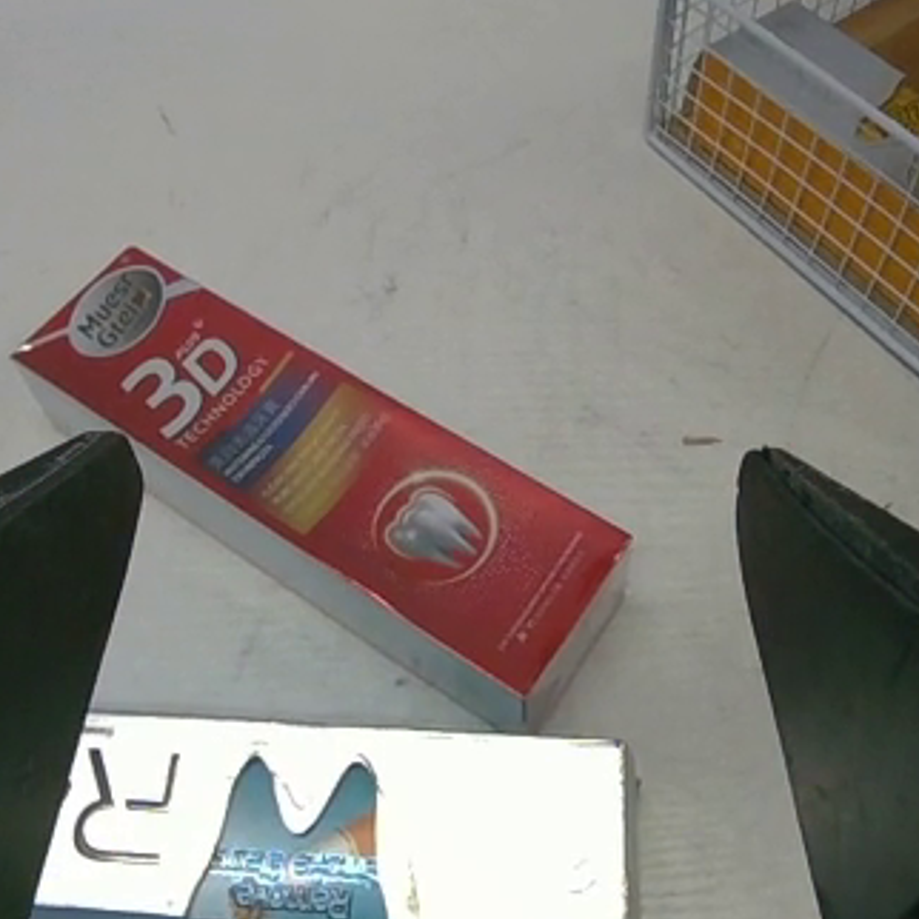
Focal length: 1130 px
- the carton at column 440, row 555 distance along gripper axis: 6.7 cm
